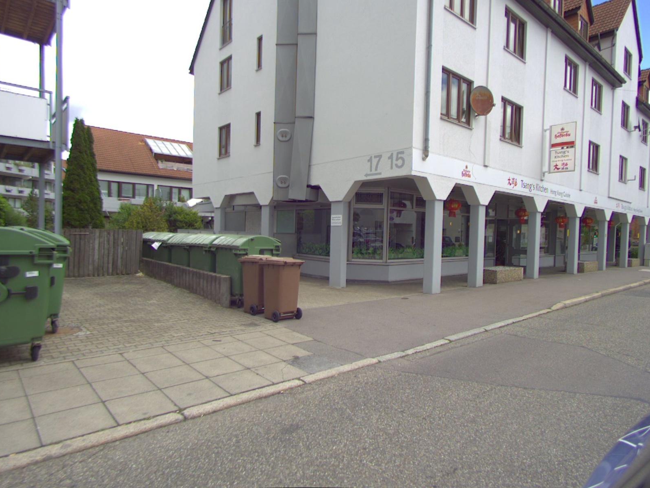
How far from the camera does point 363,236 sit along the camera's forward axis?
17.3m

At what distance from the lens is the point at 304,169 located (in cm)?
1272

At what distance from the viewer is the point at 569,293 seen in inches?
437

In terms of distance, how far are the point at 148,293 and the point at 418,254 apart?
9.47 metres

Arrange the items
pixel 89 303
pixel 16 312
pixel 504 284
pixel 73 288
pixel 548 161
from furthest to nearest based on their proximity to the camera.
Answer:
pixel 548 161 > pixel 504 284 > pixel 73 288 > pixel 89 303 > pixel 16 312

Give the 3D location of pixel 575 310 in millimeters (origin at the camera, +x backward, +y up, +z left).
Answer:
(-9145, -1411, -5493)

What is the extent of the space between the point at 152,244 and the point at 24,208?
20.7m

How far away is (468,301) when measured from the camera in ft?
31.8

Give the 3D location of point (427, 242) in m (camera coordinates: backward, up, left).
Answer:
(-10.96, 0.03, -2.74)

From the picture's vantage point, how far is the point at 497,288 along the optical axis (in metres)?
11.7

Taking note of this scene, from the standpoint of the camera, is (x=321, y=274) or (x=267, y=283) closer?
(x=267, y=283)

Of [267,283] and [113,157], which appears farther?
[113,157]

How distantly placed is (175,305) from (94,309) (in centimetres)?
138

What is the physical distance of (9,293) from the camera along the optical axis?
4.06m

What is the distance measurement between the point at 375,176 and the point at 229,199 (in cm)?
863

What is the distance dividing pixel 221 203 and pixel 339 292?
8902mm

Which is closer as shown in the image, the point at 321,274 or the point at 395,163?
the point at 395,163

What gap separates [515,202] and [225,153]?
13.4 meters

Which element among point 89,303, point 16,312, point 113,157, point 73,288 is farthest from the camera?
point 113,157

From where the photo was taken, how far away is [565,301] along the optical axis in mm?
9878

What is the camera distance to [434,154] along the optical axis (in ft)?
34.4

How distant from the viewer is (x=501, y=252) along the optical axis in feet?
63.7

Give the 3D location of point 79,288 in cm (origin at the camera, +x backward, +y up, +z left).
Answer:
(-907, -98, 566)
